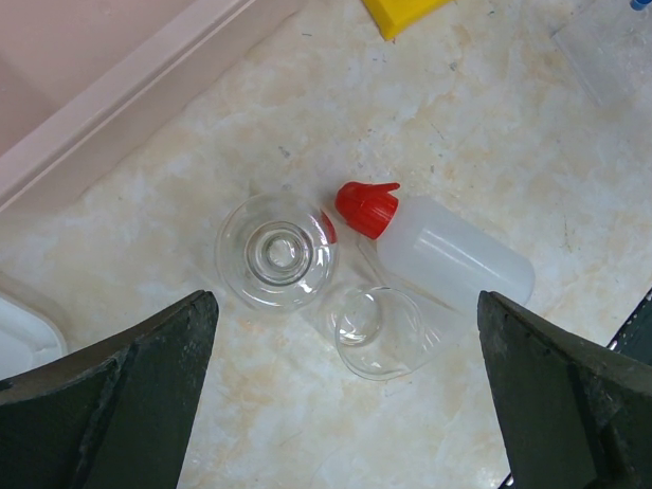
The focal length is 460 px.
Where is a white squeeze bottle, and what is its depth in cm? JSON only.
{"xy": [435, 250], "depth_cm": 31.2}
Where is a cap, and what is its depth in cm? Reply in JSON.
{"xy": [366, 204], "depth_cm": 30.6}
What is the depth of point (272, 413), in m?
0.334
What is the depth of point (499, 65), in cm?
37.5
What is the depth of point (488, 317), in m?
0.137
